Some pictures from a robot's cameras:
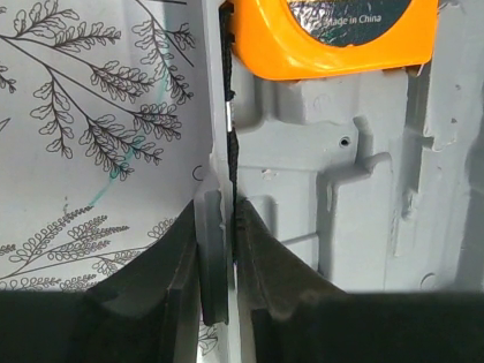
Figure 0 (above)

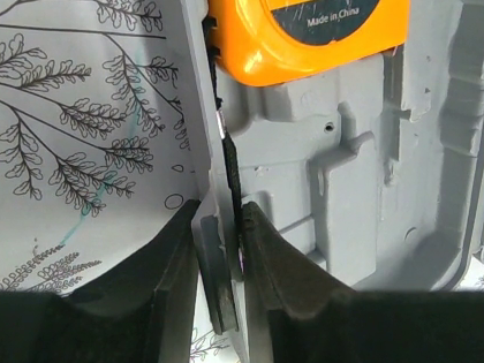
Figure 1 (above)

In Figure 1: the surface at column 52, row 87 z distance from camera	11.1 centimetres
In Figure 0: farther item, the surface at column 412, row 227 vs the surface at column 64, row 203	The surface at column 412, row 227
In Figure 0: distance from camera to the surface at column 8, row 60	11.1 centimetres
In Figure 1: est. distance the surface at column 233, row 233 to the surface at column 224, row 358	8.4 centimetres
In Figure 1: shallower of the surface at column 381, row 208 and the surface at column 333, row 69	The surface at column 333, row 69
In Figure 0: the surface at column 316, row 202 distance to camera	15.4 centimetres
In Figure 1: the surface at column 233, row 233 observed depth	13.4 centimetres
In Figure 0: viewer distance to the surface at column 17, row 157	12.2 centimetres
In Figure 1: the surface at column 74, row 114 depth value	11.6 centimetres
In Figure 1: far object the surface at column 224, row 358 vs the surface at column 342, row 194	The surface at column 224, row 358
